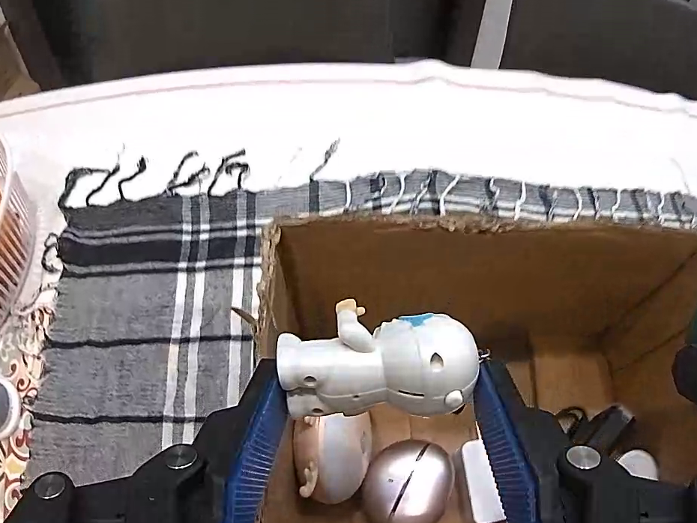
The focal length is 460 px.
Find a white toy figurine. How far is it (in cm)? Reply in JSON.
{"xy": [417, 365], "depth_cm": 10.7}
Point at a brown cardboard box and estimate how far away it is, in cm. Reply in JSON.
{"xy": [587, 311], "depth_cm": 28.4}
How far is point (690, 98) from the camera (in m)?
0.582
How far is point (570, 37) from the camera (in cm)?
53.1
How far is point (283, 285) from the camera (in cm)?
20.3
